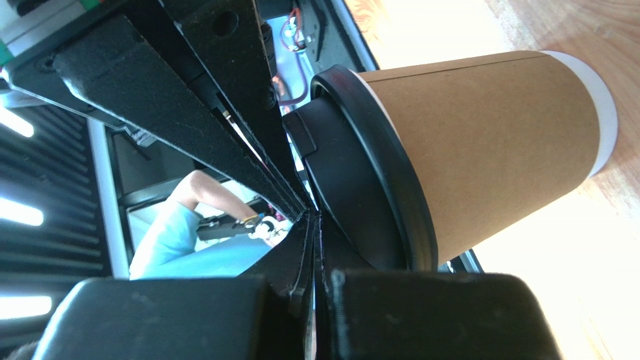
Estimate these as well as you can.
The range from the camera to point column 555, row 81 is 0.112 meters.
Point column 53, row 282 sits 2.856 meters from the camera.
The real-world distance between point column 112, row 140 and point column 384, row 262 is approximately 5.311 meters.
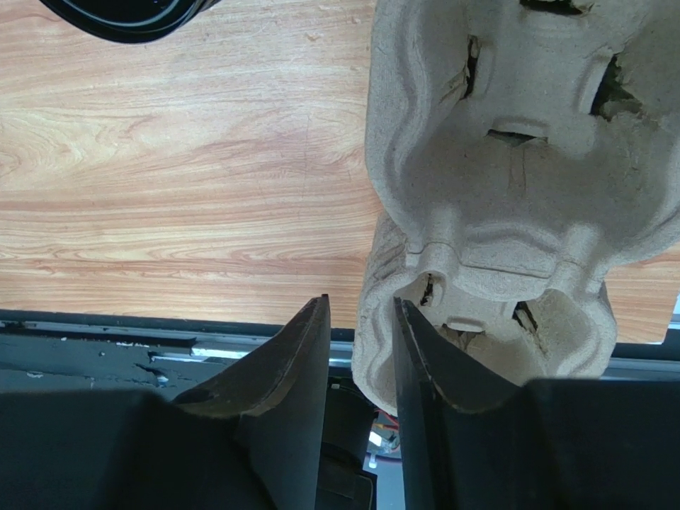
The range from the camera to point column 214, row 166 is 0.303 meters.
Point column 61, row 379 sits 0.555 meters from the camera.
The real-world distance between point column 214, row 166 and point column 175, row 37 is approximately 0.080 meters.
